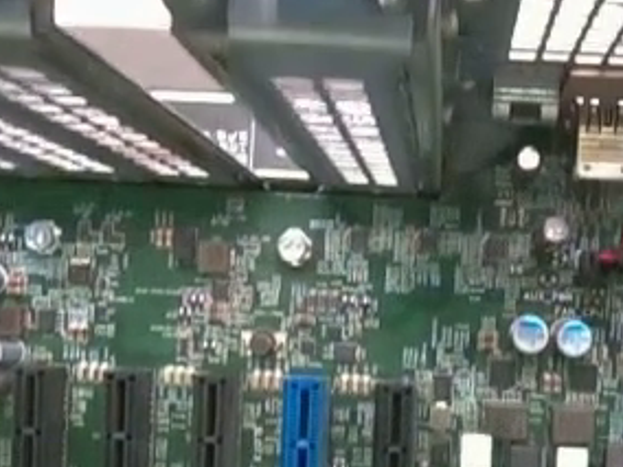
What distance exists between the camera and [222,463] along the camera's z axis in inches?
7.59

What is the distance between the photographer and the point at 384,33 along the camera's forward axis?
96 millimetres

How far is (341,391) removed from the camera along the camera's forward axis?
20.0 centimetres

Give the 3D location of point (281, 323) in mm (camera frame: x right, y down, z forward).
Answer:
(-7, 21, 204)

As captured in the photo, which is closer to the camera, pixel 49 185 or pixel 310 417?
pixel 310 417

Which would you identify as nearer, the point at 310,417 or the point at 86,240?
the point at 310,417

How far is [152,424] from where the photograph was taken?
0.677ft

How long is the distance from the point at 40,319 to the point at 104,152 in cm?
5.6

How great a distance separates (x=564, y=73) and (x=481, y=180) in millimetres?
42

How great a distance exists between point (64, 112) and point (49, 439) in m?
0.094

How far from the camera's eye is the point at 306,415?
0.639 feet

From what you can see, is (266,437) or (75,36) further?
(266,437)

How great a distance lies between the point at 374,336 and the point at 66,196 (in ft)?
0.258

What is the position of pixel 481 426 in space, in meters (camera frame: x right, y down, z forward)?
(0.038, 0.044, 0.191)

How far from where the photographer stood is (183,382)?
0.674ft

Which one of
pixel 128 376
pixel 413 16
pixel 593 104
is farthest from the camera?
pixel 128 376

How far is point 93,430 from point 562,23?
0.139m

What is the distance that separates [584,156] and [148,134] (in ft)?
0.291

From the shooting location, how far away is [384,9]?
0.095m

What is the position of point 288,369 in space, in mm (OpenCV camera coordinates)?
(-5, 32, 202)

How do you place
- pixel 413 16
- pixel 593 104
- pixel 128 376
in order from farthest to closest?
1. pixel 128 376
2. pixel 593 104
3. pixel 413 16

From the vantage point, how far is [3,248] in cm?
21.5

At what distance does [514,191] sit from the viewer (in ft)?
0.650
